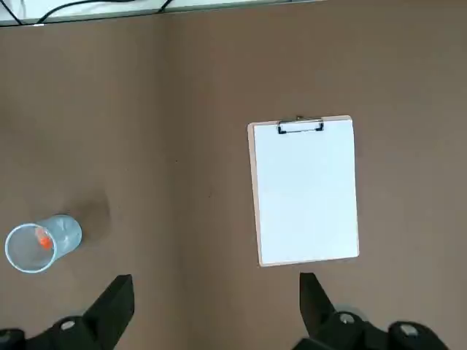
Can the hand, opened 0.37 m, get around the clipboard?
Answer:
Yes
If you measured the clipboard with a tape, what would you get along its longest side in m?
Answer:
0.312
